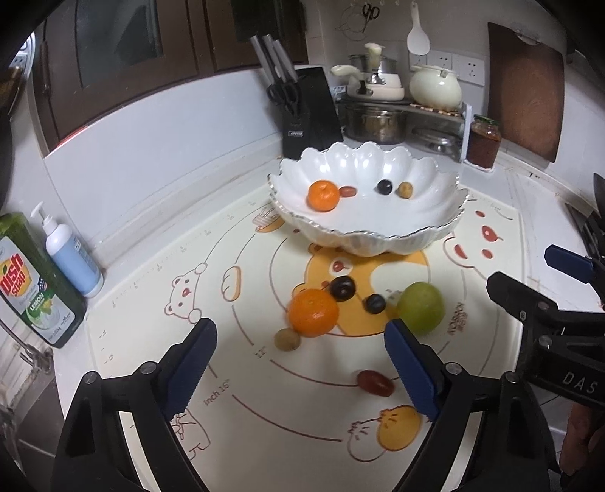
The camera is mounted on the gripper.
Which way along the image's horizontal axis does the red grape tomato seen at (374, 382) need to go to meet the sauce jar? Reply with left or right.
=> right
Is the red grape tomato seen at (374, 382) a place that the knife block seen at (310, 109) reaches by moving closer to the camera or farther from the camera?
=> closer
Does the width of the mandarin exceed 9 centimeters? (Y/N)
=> N
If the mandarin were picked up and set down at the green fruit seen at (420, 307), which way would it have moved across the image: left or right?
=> right
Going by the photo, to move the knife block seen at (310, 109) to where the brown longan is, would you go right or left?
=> right
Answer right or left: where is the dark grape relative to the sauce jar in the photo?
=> left
